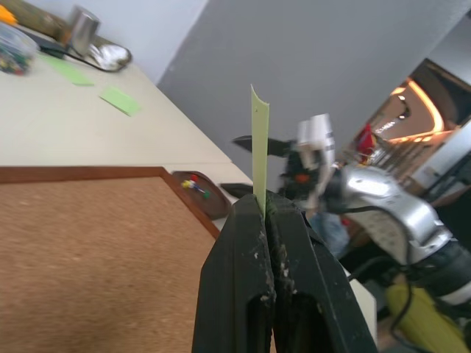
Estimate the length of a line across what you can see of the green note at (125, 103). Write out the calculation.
Real size ≈ 6.9 cm
Opposite edges: (104, 90), (137, 111)
Size in pixels = √((137 - 104)² + (111 - 90)²) = 39 px
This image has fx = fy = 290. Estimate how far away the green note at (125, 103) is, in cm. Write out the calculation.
Distance = focal length × real size / size in pixels = 290 × 6.9 / 39 = 51.3 cm
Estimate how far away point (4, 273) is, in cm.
16.7
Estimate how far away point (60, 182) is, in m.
0.25
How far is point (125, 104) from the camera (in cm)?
53.8
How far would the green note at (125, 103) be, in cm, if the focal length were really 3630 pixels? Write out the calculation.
Distance = focal length × real size / size in pixels = 3630 × 6.9 / 39 = 642.2 cm
